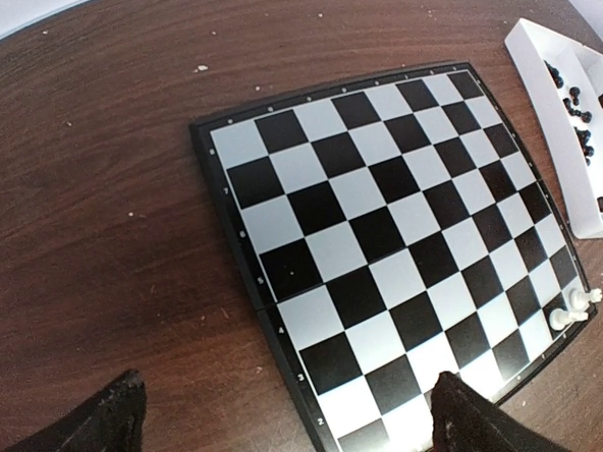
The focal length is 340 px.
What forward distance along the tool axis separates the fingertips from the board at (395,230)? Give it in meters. 0.140 m
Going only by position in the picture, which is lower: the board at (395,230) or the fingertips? the fingertips
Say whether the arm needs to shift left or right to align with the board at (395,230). right
